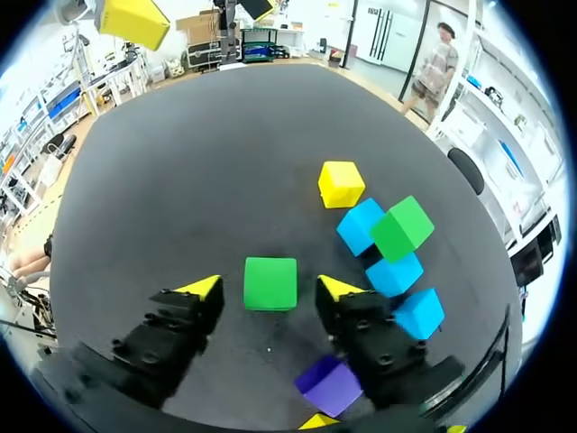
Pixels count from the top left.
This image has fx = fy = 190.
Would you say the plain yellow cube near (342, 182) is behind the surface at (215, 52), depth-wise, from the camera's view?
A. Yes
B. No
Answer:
B
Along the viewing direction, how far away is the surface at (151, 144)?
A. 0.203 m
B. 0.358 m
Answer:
A
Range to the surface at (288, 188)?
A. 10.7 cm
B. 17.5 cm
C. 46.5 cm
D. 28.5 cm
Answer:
B
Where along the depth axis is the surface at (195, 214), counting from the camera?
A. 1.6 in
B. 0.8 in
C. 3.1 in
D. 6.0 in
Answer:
D
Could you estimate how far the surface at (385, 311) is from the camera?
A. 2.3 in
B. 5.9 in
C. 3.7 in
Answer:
A
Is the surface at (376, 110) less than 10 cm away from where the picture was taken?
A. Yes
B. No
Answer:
B
